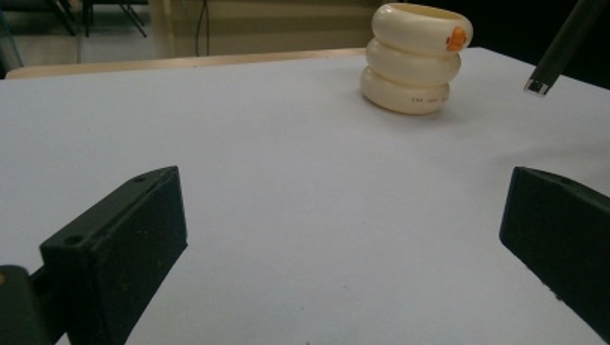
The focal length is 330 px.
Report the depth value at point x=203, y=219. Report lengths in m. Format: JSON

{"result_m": 0.195}

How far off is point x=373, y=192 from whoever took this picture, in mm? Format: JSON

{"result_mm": 234}

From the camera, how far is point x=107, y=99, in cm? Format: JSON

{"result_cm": 30.5}

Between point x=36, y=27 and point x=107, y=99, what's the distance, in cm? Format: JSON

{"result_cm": 340.3}

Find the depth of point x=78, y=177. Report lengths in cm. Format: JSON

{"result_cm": 21.1}

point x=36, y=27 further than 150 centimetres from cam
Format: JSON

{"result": true}

